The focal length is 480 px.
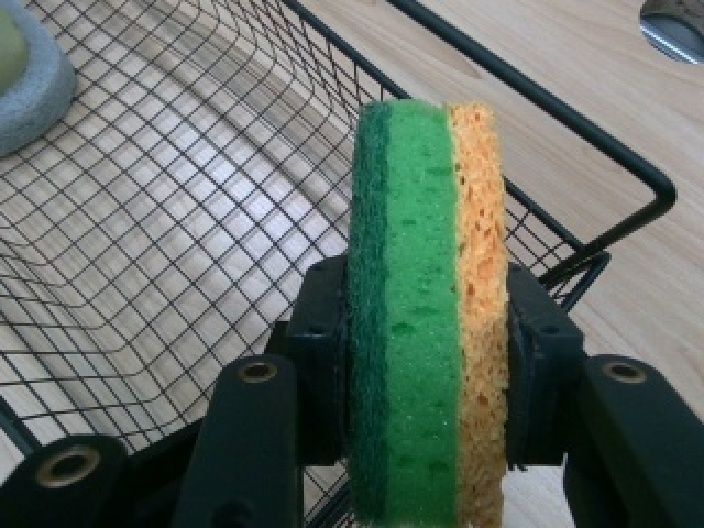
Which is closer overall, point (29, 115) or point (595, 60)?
point (29, 115)

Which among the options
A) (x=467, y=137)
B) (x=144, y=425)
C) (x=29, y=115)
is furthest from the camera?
(x=29, y=115)

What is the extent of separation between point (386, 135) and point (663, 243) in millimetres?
193

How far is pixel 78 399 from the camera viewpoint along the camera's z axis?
0.202 metres

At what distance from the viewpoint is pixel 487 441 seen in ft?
0.247

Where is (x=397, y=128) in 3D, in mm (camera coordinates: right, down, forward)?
(8, -24, 84)

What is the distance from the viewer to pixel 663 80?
0.790 feet

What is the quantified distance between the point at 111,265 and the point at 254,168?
0.254ft

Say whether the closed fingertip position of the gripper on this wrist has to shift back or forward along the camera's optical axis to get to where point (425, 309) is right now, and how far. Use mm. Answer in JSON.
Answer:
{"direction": "back", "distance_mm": 37}

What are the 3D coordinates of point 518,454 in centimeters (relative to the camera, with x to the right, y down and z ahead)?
(2.7, 3.1, 7.6)

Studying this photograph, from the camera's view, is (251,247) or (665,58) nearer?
(251,247)

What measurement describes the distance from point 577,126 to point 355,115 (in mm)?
153

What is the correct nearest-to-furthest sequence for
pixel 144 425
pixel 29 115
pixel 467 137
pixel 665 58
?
pixel 467 137, pixel 144 425, pixel 29 115, pixel 665 58

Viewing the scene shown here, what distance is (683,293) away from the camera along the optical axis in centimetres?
20.9

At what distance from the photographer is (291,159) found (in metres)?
0.231

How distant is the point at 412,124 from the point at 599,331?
165 millimetres

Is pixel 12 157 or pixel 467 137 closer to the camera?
pixel 467 137

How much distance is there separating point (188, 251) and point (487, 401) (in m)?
0.174

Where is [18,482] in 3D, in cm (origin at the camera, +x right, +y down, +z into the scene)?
(-3.8, 2.5, 5.6)

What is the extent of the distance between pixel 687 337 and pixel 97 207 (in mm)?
273

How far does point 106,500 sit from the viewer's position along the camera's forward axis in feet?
0.176

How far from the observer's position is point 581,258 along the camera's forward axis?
14.0 cm

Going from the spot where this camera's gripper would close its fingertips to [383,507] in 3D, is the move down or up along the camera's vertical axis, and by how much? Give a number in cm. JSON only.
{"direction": "down", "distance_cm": 3.1}

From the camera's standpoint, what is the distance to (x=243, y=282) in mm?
214

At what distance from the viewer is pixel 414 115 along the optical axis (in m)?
0.085

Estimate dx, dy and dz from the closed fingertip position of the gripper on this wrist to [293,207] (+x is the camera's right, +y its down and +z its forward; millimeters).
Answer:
(-41, -32, 112)

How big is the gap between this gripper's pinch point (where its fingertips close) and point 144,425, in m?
0.143
